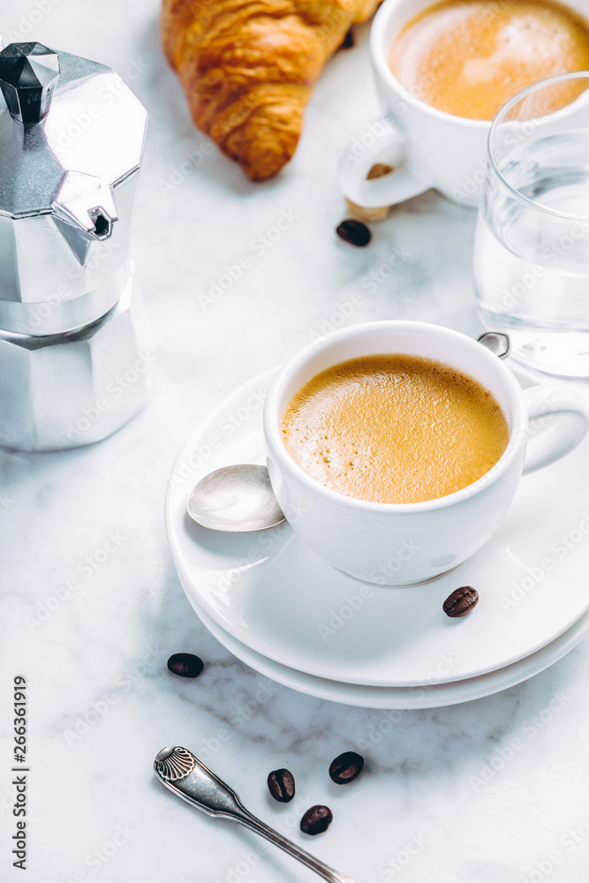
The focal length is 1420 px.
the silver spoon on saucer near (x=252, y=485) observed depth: 424 mm
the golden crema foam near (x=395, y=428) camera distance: 407 mm
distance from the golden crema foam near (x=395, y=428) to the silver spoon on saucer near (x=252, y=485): 48 mm
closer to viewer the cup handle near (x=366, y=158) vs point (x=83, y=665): point (x=83, y=665)
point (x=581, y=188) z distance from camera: 490 mm
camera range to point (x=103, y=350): 449 mm
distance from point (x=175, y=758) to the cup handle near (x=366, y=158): 214 mm
